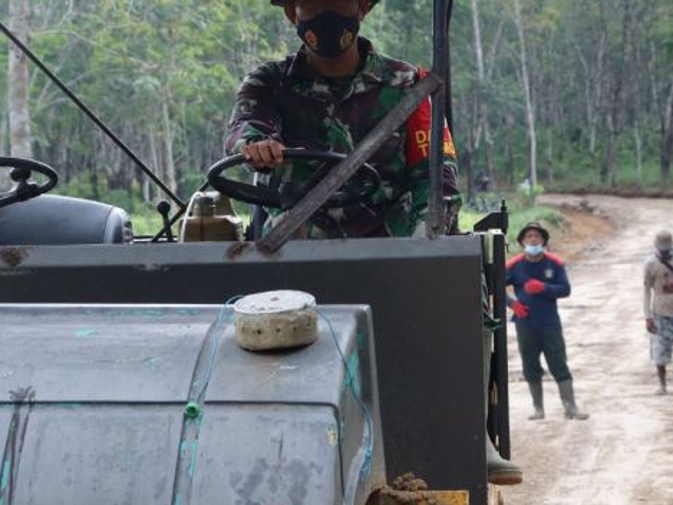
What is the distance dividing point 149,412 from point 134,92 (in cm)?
3770

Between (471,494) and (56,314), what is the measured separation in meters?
1.30

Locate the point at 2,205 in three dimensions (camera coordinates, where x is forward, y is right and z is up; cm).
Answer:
(437, -93, 13)

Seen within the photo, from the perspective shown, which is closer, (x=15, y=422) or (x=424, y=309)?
(x=15, y=422)

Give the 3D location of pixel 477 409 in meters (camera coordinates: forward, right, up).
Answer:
(3.65, 0.33, -0.37)

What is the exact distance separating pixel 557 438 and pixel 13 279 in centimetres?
968

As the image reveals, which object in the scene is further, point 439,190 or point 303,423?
point 439,190

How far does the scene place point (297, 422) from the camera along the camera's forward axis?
2538 millimetres

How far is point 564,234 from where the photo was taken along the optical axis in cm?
3514

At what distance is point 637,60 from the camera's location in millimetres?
59385

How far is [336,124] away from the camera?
16.1 ft

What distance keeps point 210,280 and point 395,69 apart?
1665 millimetres

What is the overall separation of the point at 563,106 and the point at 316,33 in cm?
6224

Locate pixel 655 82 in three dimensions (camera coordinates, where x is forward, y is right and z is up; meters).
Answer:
(59.21, 12.21, 6.52)

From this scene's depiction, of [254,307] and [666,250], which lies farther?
[666,250]

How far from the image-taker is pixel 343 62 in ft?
15.9

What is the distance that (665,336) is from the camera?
15.2 m

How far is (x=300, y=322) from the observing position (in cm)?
270

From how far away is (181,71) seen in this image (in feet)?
77.7

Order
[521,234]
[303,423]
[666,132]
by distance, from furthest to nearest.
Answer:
[666,132], [521,234], [303,423]

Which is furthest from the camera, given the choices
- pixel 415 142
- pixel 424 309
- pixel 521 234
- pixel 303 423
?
pixel 521 234

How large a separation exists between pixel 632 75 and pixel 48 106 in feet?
88.9

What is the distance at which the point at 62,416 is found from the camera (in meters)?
2.59
